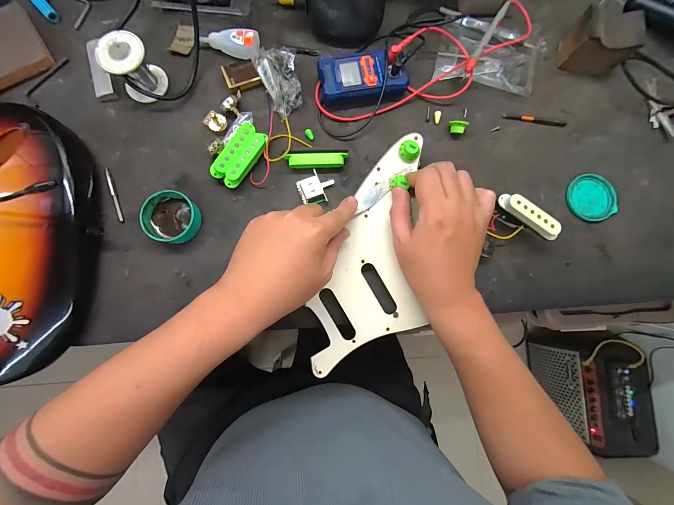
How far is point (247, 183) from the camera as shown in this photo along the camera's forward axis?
0.37 meters

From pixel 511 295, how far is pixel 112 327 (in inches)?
19.60

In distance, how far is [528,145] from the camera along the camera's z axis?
1.301ft

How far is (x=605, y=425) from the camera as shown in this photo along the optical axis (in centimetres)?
85.0

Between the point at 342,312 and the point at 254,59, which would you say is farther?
the point at 254,59

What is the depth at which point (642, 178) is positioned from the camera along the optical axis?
39.9 centimetres

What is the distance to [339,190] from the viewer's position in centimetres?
37.9

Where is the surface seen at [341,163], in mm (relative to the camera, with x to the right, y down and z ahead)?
(6, -115, 373)

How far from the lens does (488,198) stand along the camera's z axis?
307 mm

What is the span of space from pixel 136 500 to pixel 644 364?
4.329 feet

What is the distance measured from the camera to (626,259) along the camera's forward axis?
1.259 feet

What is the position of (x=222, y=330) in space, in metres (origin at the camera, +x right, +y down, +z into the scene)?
(-0.098, 0.066, 0.246)

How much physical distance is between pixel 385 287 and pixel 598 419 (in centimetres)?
99.5

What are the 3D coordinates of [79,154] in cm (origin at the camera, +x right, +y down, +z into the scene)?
(-31.4, -11.9, 35.2)

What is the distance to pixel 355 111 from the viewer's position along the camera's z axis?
393 mm

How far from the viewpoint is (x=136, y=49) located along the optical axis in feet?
1.11

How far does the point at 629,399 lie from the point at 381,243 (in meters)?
1.01

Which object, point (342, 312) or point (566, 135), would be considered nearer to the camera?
point (342, 312)

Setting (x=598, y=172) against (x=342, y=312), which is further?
(x=598, y=172)

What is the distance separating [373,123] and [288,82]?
0.399 ft

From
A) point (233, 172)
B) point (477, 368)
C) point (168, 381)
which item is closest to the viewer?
point (168, 381)

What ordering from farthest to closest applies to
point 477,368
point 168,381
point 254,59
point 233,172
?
point 254,59, point 233,172, point 477,368, point 168,381

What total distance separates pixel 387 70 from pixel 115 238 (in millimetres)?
407
